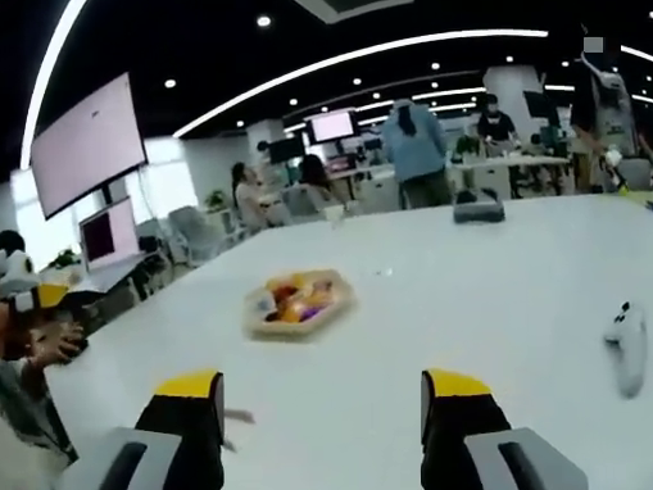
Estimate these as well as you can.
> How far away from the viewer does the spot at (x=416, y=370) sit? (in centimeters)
around 28.3 cm
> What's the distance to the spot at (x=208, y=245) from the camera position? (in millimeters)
around 2124 mm
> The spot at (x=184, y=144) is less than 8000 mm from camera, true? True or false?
true
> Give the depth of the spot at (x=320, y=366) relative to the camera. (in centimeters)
around 33.2 cm
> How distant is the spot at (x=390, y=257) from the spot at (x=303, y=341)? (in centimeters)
around 33.3 cm
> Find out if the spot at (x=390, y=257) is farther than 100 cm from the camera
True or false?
false
